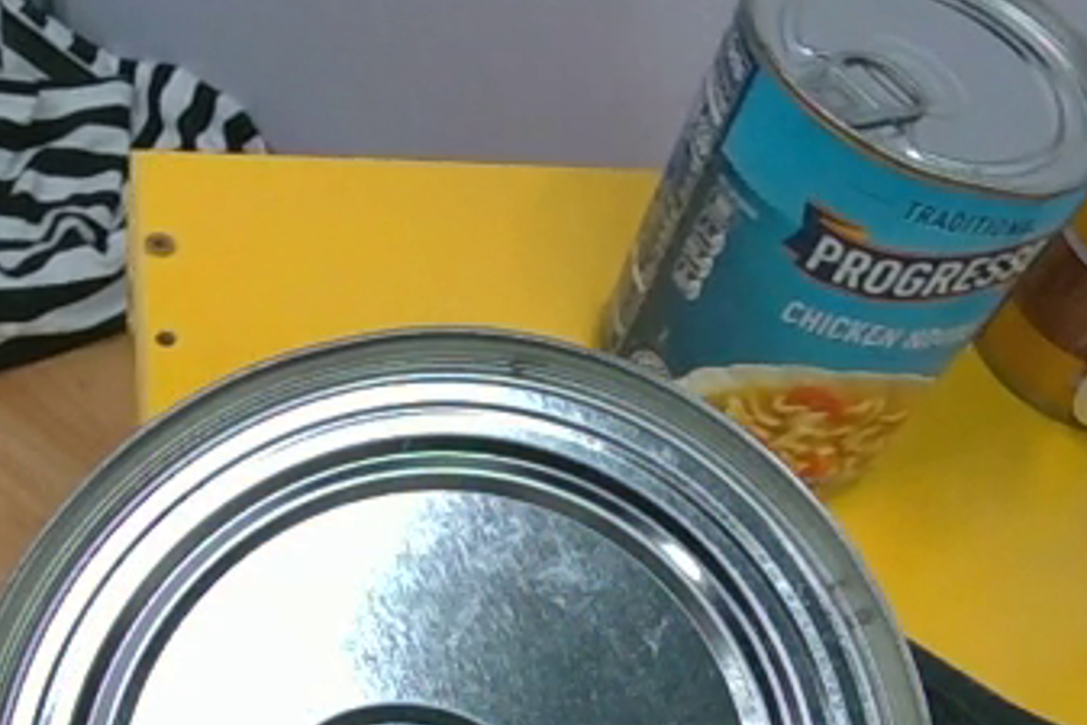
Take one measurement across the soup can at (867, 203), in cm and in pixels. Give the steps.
Actual size: about 7.6 cm
Edges: (701, 91), (1000, 292)
Size in the image = sqrt((1000 - 701)^2 + (292 - 91)^2) = 360 px
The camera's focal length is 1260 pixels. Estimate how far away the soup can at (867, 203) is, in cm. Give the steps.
Depth = focal length * actual size / size in the image = 1260 * 7.6 / 360 = 26.6 cm
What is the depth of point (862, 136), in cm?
23.6
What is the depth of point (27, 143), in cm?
78.4
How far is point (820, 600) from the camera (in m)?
0.104
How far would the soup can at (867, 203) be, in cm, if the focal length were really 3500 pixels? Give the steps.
Depth = focal length * actual size / size in the image = 3500 * 7.6 / 360 = 73.9 cm
